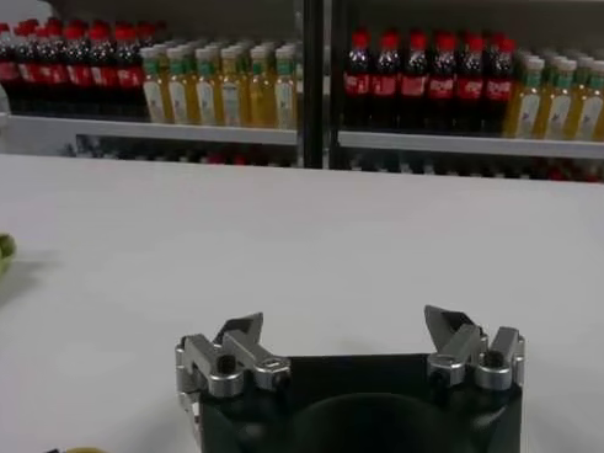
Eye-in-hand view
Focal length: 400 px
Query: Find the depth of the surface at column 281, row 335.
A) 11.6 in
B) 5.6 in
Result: A)
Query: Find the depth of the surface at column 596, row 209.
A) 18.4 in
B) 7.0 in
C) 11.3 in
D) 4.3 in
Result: A)
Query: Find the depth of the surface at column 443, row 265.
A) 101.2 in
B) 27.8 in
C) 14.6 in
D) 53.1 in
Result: C)
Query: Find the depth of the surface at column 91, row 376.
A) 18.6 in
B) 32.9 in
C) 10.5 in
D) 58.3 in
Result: C)
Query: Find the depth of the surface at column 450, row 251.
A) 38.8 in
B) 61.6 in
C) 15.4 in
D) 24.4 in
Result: C)
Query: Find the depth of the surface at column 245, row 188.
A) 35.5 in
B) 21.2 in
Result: B)
